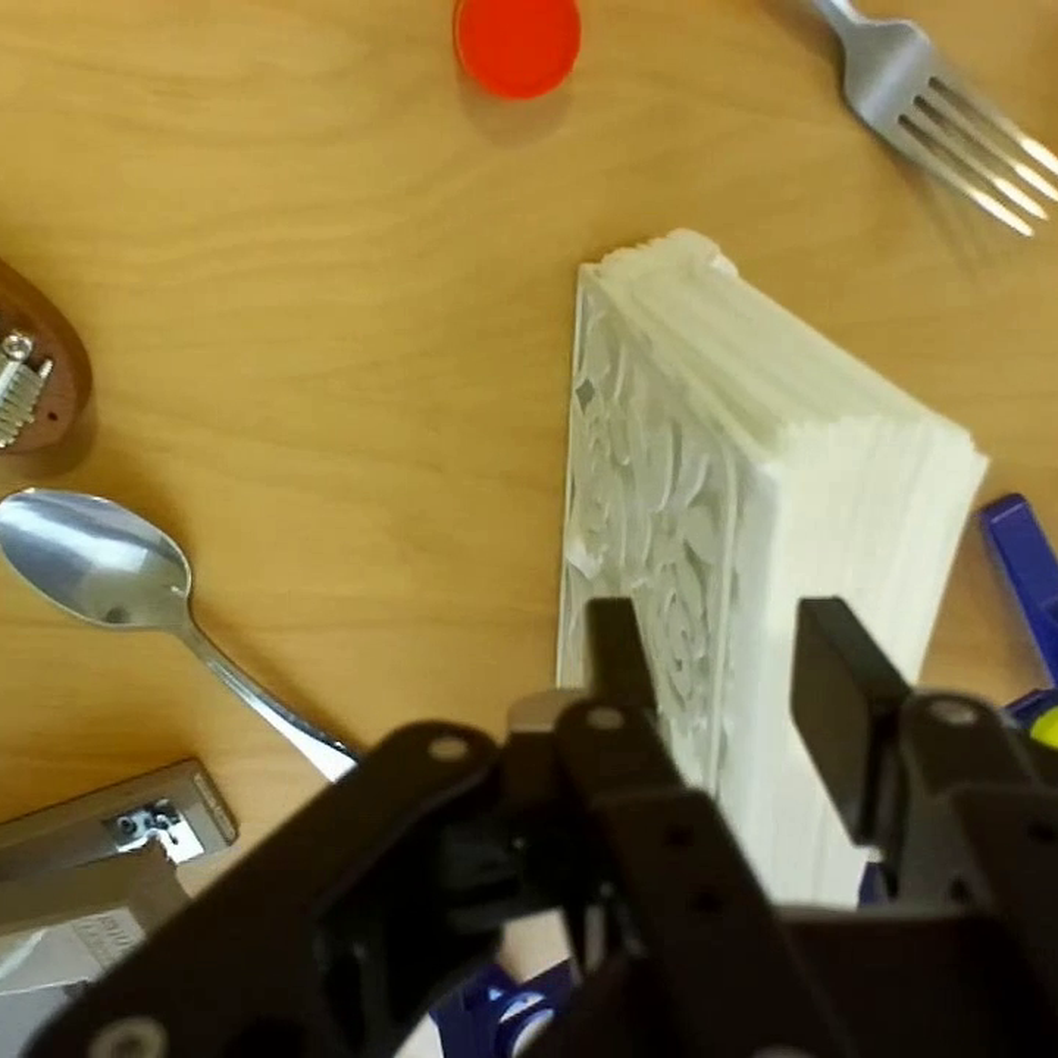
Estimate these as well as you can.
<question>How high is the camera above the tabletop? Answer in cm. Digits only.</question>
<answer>31.7</answer>
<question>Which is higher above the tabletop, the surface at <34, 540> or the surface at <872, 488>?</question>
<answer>surface at <872, 488></answer>
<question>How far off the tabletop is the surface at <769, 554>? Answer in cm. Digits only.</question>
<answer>16.6</answer>
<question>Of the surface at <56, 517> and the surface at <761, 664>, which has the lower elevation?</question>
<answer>surface at <56, 517></answer>
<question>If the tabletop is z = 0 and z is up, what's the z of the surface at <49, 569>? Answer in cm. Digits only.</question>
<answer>2.2</answer>
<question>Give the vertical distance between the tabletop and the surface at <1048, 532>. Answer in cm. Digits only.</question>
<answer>0.0</answer>
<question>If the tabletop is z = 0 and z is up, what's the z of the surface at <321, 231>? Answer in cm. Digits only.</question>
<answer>0.0</answer>
